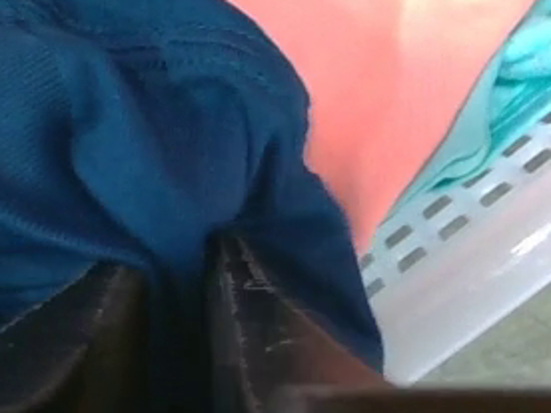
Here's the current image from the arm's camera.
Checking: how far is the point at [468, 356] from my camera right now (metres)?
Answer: It's 0.253 metres away.
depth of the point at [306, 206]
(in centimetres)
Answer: 12.8 centimetres, roughly.
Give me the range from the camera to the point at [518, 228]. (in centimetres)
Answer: Around 14.3 centimetres.
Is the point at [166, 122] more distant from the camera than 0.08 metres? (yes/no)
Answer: Yes.
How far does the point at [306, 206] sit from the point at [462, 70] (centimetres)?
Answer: Roughly 5.0 centimetres in a straight line.
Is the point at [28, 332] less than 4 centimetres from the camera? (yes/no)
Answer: No.
